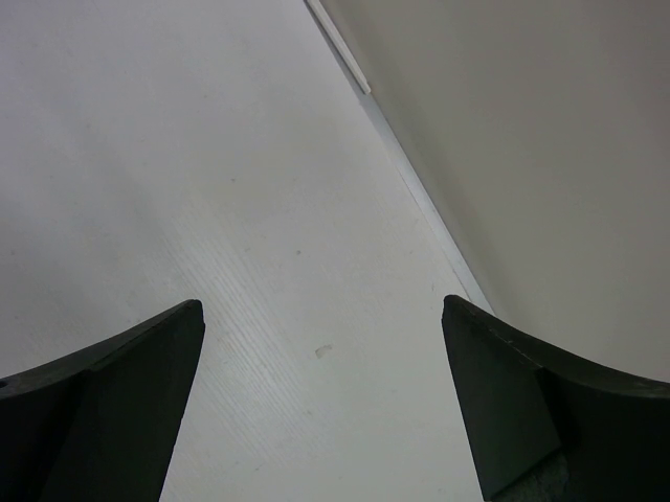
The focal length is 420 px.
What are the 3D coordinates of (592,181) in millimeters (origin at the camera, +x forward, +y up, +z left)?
(334, 59, -208)

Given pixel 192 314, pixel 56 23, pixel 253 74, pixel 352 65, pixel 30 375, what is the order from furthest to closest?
1. pixel 352 65
2. pixel 253 74
3. pixel 56 23
4. pixel 192 314
5. pixel 30 375

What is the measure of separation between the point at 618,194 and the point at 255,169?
0.300 metres

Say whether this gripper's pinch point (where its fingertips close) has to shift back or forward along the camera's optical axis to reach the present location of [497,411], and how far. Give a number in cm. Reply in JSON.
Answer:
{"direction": "back", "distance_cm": 5.0}

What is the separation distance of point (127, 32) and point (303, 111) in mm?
159

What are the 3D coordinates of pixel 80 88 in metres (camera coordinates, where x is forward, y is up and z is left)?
(0.315, 0.128, 0.198)

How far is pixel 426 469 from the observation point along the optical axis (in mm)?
421

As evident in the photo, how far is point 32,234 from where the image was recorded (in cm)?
29.2

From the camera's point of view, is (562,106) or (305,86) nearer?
(562,106)

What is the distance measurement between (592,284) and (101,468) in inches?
16.54

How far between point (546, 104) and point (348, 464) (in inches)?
14.08

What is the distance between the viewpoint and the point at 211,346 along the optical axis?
1.111ft

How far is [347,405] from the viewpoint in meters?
0.388

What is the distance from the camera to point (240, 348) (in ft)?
1.145

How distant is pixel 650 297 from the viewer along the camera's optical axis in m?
0.350

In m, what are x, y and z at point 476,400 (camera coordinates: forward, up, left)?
(0.114, -0.040, -0.039)

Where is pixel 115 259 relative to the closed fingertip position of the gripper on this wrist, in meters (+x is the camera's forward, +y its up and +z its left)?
(0.164, 0.015, 0.164)

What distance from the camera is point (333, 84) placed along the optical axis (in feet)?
1.372

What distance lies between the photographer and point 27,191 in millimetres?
293

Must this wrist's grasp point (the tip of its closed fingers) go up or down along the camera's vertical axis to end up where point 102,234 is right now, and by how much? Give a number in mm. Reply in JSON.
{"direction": "up", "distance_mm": 34}

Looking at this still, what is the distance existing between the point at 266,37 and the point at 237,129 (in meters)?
0.100

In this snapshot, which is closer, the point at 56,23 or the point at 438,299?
the point at 56,23

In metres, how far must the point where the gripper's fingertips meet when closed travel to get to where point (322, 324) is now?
0.241

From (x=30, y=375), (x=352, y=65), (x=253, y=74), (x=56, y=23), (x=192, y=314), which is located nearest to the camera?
(x=30, y=375)

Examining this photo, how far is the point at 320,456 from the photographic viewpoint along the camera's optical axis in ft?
1.217

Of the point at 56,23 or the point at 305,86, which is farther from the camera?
the point at 305,86

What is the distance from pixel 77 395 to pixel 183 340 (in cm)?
5.2
